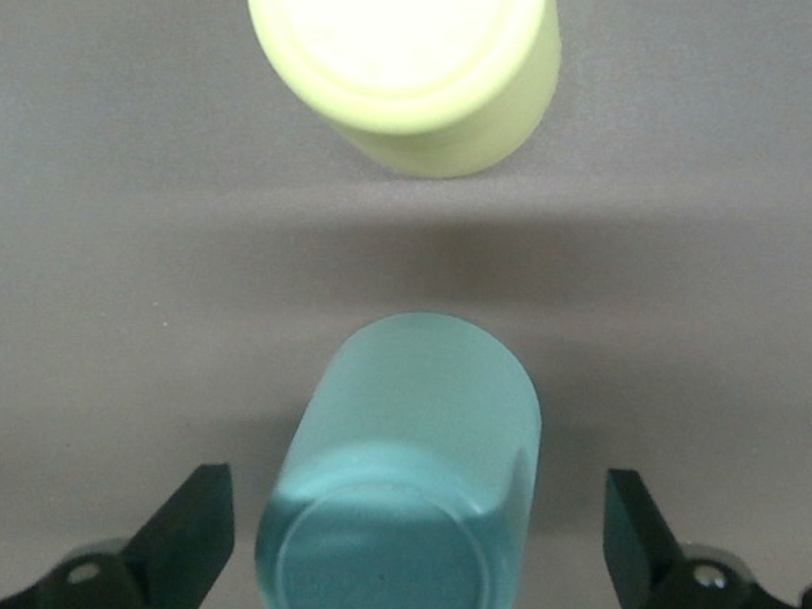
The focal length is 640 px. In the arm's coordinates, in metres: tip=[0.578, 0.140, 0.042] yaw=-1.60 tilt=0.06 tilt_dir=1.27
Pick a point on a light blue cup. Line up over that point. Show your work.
Light blue cup: at (395, 523)
Going straight down, the gripper lands at: (425, 485)
Offset right in the image ≈ -0.002 m
Offset up in the image ≈ 0.011 m (as if seen from straight overhead; perspective puts the point's pixel below the landing spot)
Image right, in the arm's axes = (cos(yaw), sin(yaw)) = (cos(-1.60), sin(-1.60)) = (-0.029, -1.000)
Image up, in the arm's axes = (-sin(yaw), cos(yaw)) = (1.000, -0.029)
Move = offset right × image right + offset up × image up = -0.002 × (-0.029, -1.000) + 0.011 × (1.000, -0.029) = (0.011, 0.002) m
New position = tip + move = (0.578, 0.140) + (0.011, 0.002) = (0.589, 0.142) m
Length of the move = √(0.011² + 0.002²) = 0.011 m
Lined up before moving (within 0.02 m)? 0.011 < 0.02, so yes
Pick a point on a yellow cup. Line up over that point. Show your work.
Yellow cup: at (403, 7)
Going straight down, the gripper lands at: (425, 485)
Offset right in the image ≈ 0.002 m
Offset up in the image ≈ 0.109 m
Image right, in the arm's axes = (cos(yaw), sin(yaw)) = (cos(-1.60), sin(-1.60)) = (-0.029, -1.000)
Image up, in the arm's axes = (-sin(yaw), cos(yaw)) = (1.000, -0.029)
Move = offset right × image right + offset up × image up = 0.002 × (-0.029, -1.000) + 0.109 × (1.000, -0.029) = (0.109, -0.005) m
New position = tip + move = (0.578, 0.140) + (0.109, -0.005) = (0.687, 0.135) m
Length of the move = √(0.109² + (-0.005)²) = 0.109 m
Lined up before moving (within 0.02 m)? 0.109 ≥ 0.02, so no
